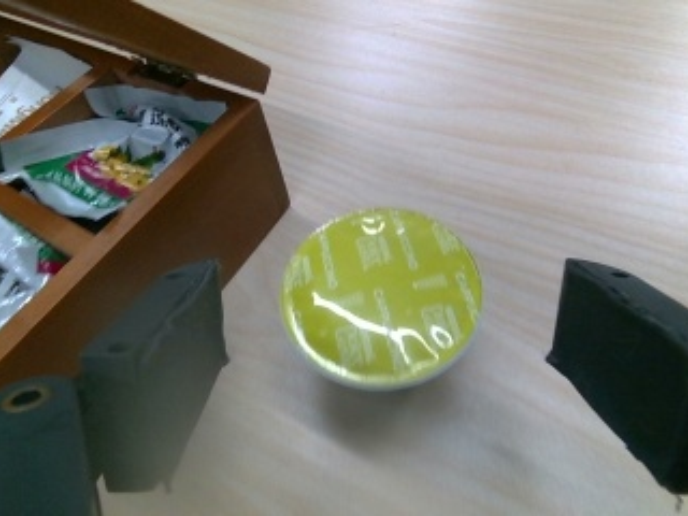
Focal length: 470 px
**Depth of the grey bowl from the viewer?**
not in view

**please estimate depth for the yellow-green capsule**
10.6 cm

